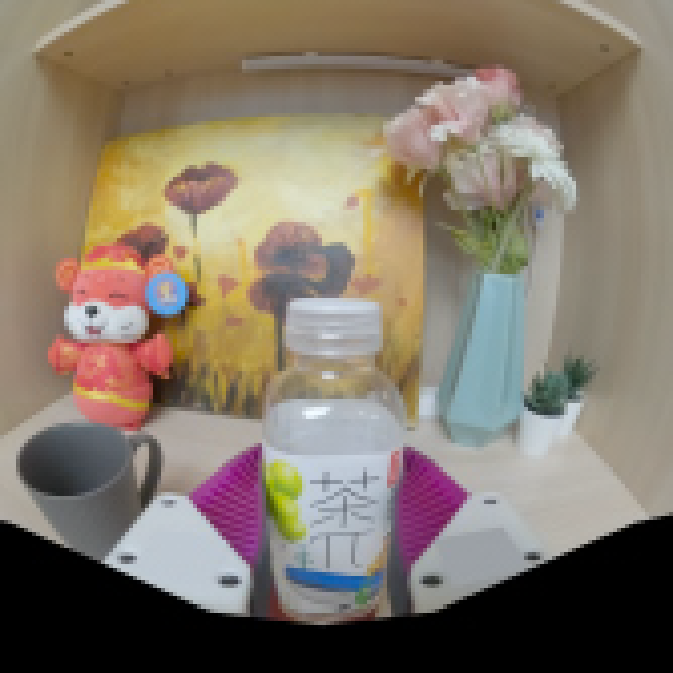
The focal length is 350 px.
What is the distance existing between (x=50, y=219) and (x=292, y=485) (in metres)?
0.497

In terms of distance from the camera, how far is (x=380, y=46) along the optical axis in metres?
0.347

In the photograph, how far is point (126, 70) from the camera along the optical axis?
343mm

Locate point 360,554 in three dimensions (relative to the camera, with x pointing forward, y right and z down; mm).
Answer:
(118, 10, 85)

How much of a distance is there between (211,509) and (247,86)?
544 millimetres

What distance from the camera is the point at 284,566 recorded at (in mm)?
125

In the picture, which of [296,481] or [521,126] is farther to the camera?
[521,126]

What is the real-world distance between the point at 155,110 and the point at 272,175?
275 mm

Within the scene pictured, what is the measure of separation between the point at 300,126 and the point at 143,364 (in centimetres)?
35.9

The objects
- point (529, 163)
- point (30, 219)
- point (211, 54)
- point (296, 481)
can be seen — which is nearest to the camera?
point (296, 481)

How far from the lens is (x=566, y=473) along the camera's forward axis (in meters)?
0.315

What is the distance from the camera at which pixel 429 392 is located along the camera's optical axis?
0.470 meters

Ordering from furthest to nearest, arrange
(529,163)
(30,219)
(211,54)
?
(211,54) > (30,219) > (529,163)

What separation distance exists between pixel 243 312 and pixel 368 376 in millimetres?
322

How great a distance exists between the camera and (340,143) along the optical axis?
397mm

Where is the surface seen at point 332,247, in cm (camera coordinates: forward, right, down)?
(40.6, -0.4, -10.4)

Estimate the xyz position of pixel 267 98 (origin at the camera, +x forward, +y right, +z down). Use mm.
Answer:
(424, -99, -346)

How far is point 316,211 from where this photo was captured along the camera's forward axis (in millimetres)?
404

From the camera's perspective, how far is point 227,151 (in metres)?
0.408

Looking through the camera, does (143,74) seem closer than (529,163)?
No

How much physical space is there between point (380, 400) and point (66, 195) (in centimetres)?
53.0

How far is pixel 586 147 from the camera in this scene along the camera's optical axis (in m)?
0.343

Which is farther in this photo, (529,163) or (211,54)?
(211,54)
